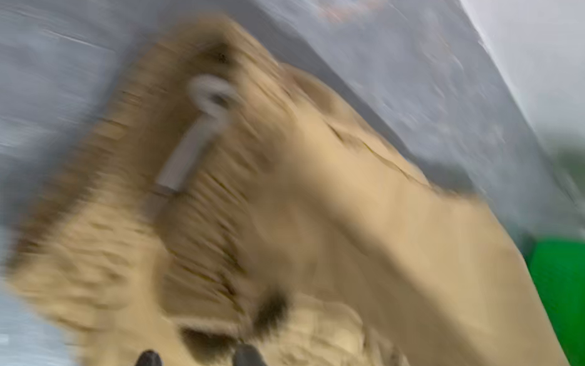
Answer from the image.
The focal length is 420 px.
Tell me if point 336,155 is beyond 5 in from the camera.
Yes.

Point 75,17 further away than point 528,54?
No.

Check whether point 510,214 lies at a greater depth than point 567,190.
No.

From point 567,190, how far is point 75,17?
Approximately 31.7 in.

